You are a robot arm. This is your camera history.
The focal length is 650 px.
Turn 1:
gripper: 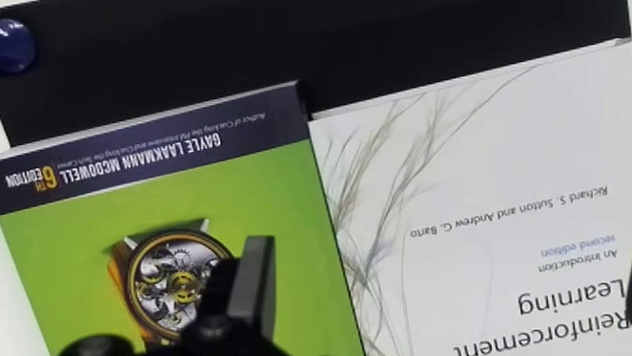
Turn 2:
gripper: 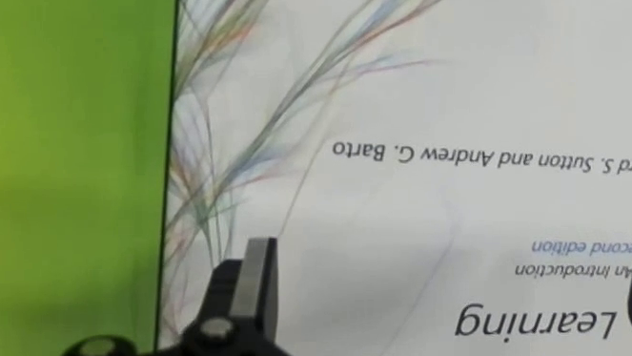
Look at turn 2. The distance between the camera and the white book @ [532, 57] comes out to 0.170 metres.
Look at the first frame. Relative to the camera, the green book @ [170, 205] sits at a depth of 0.352 metres.
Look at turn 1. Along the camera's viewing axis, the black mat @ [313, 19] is 0.376 metres out.
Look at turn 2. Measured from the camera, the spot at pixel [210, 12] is 0.147 metres away.
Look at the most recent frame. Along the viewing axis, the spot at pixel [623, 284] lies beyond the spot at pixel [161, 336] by 0.033 metres.
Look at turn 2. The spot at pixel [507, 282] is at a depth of 0.201 metres.
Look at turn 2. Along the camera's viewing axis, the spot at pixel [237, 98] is 0.157 metres out.
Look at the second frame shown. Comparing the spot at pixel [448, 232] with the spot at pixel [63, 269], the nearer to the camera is the spot at pixel [63, 269].
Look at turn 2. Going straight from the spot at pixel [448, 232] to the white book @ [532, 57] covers 0.054 metres.
